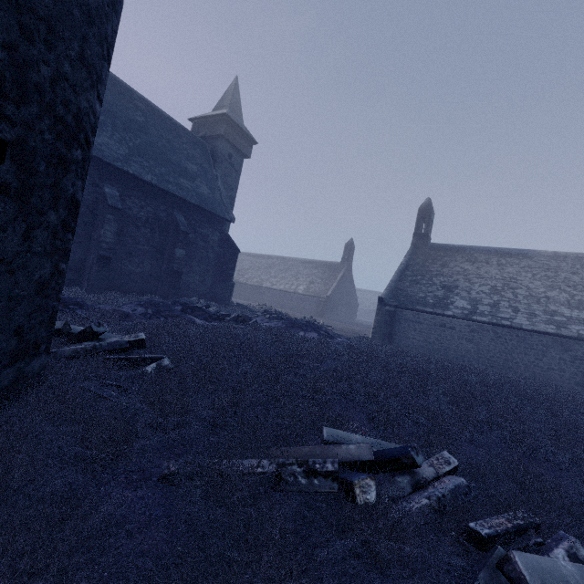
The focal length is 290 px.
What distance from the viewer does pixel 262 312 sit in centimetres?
2344

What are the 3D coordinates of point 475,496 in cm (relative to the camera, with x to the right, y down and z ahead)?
(177, 197, 281)

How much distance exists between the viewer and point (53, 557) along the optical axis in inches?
59.3

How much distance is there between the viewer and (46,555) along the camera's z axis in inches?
61.5

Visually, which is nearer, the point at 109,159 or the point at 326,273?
the point at 109,159

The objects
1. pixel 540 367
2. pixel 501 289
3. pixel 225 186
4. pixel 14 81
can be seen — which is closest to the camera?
pixel 14 81

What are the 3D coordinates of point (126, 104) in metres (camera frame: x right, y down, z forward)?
(-10.18, -11.53, 17.95)

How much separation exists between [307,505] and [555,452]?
16.1 ft

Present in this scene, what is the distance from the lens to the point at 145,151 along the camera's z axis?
58.6ft

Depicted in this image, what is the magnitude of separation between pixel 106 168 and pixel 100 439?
54.5 ft

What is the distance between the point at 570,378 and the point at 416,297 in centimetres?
897

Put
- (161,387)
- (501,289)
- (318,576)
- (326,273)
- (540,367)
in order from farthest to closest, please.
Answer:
(326,273) → (501,289) → (540,367) → (161,387) → (318,576)

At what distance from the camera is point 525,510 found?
2.81m

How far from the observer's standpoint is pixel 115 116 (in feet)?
55.1

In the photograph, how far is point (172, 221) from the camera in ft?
61.6

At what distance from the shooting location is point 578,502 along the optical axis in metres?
3.21

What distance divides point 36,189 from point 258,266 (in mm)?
49254

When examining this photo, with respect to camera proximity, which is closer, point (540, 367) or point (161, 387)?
point (161, 387)

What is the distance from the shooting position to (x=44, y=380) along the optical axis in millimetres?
3914

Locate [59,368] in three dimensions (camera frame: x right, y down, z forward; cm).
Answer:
(-341, 112, 429)

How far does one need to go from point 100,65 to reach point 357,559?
19.1ft

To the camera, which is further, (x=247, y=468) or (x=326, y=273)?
(x=326, y=273)

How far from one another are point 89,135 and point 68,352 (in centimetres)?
331
